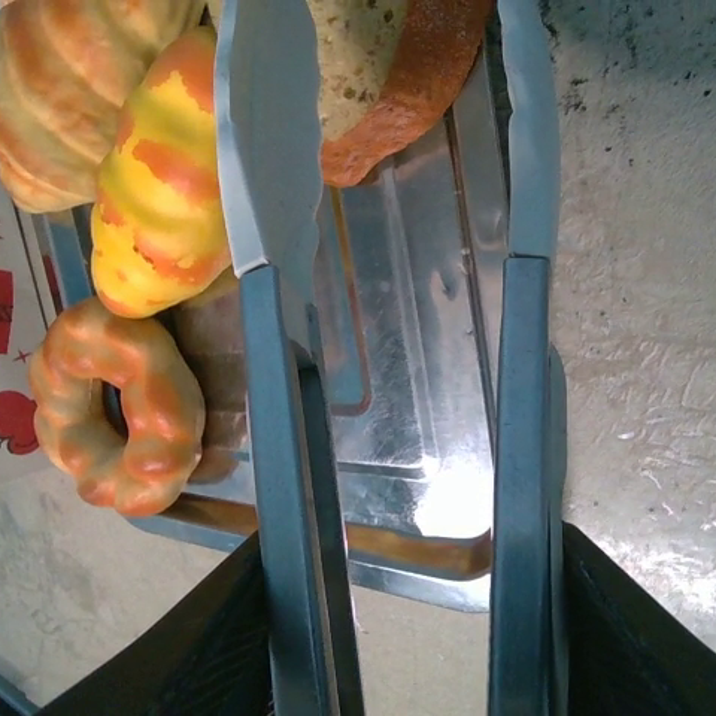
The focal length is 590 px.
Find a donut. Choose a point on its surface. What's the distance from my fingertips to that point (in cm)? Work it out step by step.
Where the fingertips would meet: at (416, 553), depth ≈ 9.6 cm
Donut: at (136, 473), depth ≈ 26.1 cm
Forward = object depth - fingertip depth = 26.1 - 9.6 = 16.5 cm
Right of the fingertips ≈ -12.3 cm
Down from the fingertips ≈ 2.1 cm
Straight-line distance = √(forward² + right² + down²) = √(16.5² + (-12.3)² + 2.1²) = 20.7 cm
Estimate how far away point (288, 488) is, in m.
0.08
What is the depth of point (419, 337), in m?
0.19
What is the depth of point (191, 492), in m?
0.29
